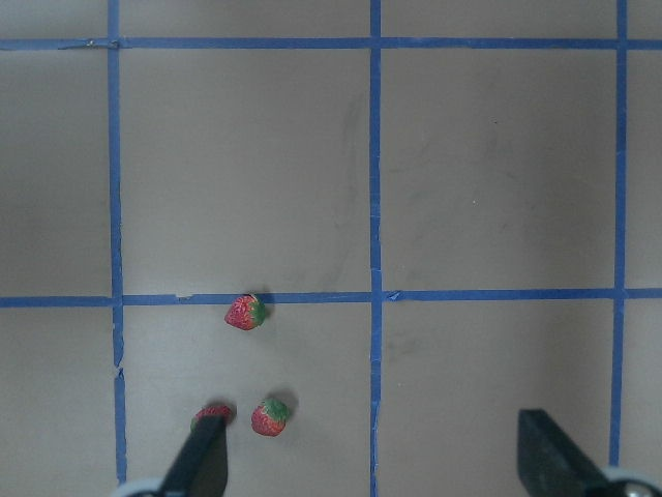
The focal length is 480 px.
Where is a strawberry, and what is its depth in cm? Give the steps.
Location: (246, 313)
Edges: (234, 325), (259, 300)
Apparent size = √((259 − 234)² + (325 − 300)²) = 35 px
True size ≈ 3.1 cm
Distance from the camera = focal length × true size / apparent size = 480 × 3.1 / 35 = 42.5 cm
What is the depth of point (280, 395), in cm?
46.2
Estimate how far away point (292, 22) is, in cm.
44.4
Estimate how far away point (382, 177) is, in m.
0.454
